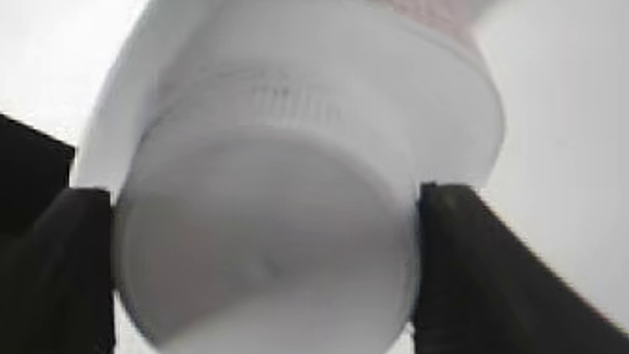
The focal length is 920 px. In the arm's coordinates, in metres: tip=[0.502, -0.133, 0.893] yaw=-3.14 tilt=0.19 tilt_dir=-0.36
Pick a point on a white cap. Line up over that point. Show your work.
White cap: pixel (259, 304)
Where the gripper would land: (269, 256)
Gap right in the picture ≈ 0.000 m
Gap up in the picture ≈ -0.002 m
Picture right, in the arm's axes = (cos(yaw), sin(yaw)) = (cos(-3.14), sin(-3.14)) = (-1.000, -0.002)
Picture up, in the arm's axes = (-sin(yaw), cos(yaw)) = (0.002, -1.000)
Move = gap right · picture right + gap up · picture up = 0.000 · (-1.000, -0.002) + (-0.002) · (0.002, -1.000) = (0.000, 0.002) m
New position = tip + move = (0.502, -0.133) + (0.000, 0.002) = (0.502, -0.131) m
Distance to move = √(0.000² + 0.002²) = 0.002 m
Lined up already (within 0.02 m)? 0.002 < 0.02, so yes
